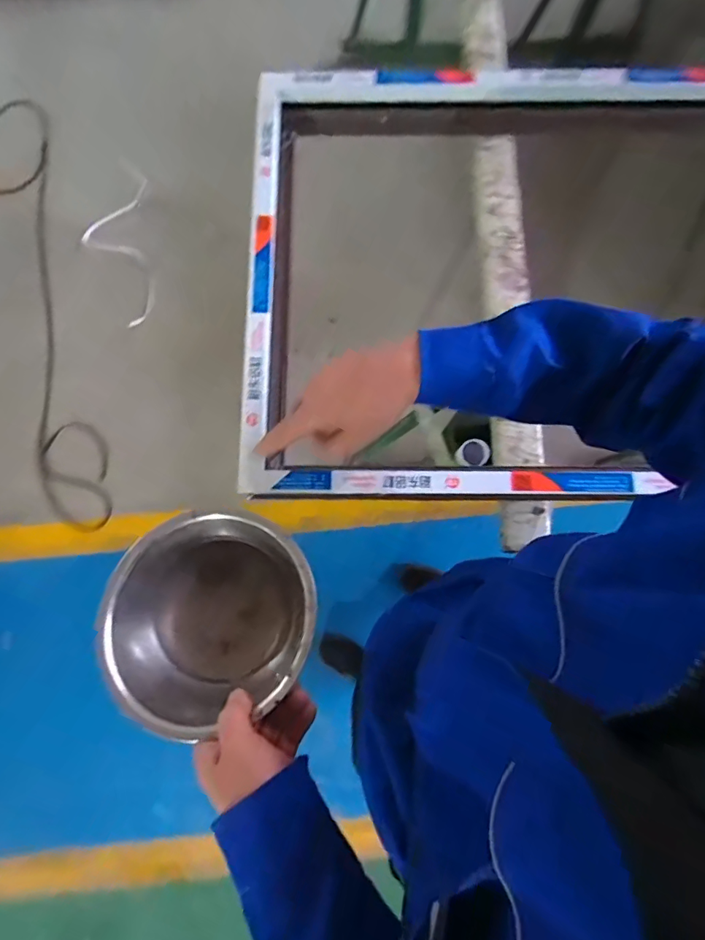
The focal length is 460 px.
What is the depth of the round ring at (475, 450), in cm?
81.0
